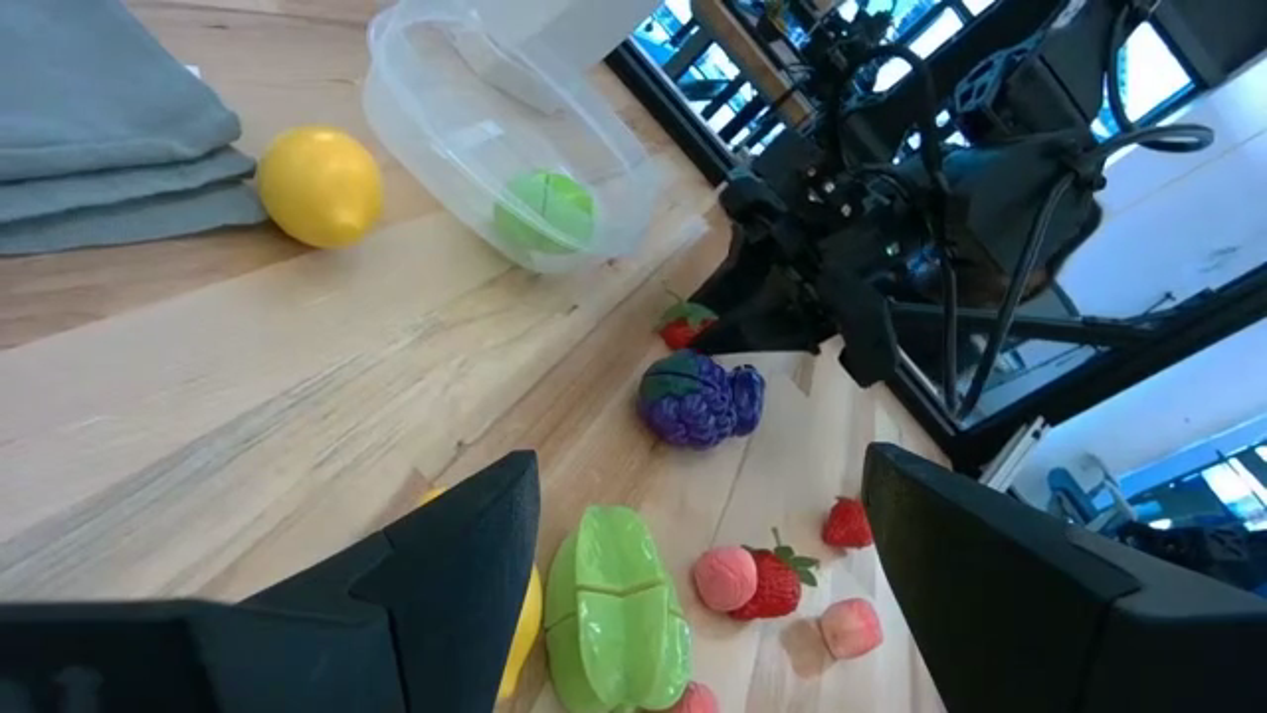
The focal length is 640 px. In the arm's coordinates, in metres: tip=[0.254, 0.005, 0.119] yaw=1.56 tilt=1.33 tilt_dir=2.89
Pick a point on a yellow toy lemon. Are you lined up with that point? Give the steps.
Yellow toy lemon: at (319, 179)
Going straight down, the gripper lands at: (330, 710)
Offset right in the picture ≈ -0.083 m
Offset up in the picture ≈ 0.147 m
Picture right, in the arm's axes = (cos(yaw), sin(yaw)) = (cos(1.56), sin(1.56)) = (0.011, 1.000)
Picture up, in the arm's axes = (-sin(yaw), cos(yaw)) = (-1.000, 0.011)
Move = offset right × picture right + offset up × picture up = -0.083 × (0.011, 1.000) + 0.147 × (-1.000, 0.011) = (-0.148, -0.081) m
New position = tip + move = (0.254, 0.005) + (-0.148, -0.081) = (0.106, -0.076) m
Length of the move = √((-0.148)² + (-0.081)²) = 0.169 m
Lined up (within 0.02 m)? 0.169 ≥ 0.02, so no
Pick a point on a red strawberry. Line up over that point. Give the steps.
Red strawberry: at (784, 571)
Going straight down, the gripper lands at: (330, 710)
Offset right in the picture ≈ 0.177 m
Offset up in the picture ≈ 0.104 m
Picture right, in the arm's axes = (cos(yaw), sin(yaw)) = (cos(1.56), sin(1.56)) = (0.011, 1.000)
Picture up, in the arm's axes = (-sin(yaw), cos(yaw)) = (-1.000, 0.011)
Move = offset right × picture right + offset up × picture up = 0.177 × (0.011, 1.000) + 0.104 × (-1.000, 0.011) = (-0.102, 0.178) m
New position = tip + move = (0.254, 0.005) + (-0.102, 0.178) = (0.152, 0.183) m
Length of the move = √((-0.102)² + 0.178²) = 0.205 m
Lined up before moving (within 0.02 m)? 0.205 ≥ 0.02, so no
